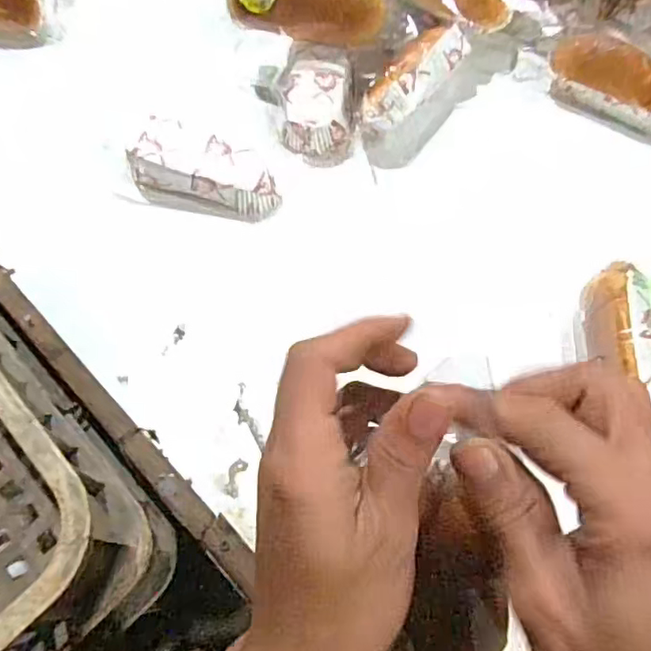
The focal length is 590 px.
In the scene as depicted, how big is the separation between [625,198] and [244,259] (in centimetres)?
37.7

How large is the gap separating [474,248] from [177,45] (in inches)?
16.83

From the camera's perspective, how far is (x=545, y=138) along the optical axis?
60.7cm

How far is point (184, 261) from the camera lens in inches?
21.31

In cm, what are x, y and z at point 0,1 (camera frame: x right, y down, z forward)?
(-35.5, -35.3, 64.7)

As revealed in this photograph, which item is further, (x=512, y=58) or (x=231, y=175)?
(x=512, y=58)

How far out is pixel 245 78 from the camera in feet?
2.119

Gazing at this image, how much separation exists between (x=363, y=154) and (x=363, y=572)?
453mm

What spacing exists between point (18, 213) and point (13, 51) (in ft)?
0.837

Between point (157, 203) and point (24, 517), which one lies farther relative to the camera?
point (157, 203)

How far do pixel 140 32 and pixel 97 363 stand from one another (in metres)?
0.440

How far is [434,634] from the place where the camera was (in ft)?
0.930

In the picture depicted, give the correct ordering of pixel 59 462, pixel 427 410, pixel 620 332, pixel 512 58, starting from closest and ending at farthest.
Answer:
pixel 427 410, pixel 59 462, pixel 620 332, pixel 512 58

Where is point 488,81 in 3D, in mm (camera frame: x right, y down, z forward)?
(175, -262, 637)

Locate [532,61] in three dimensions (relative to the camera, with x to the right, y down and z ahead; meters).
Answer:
(0.224, -0.286, 0.641)

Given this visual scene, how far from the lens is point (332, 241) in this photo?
56.1 cm

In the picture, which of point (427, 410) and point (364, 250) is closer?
point (427, 410)

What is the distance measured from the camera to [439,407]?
0.199 m

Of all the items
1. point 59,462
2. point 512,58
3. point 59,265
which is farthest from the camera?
point 512,58

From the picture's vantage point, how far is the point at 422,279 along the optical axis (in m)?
0.549

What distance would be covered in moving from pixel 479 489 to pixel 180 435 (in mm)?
317

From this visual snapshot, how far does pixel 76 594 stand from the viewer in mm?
362

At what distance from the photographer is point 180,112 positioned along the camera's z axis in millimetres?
562
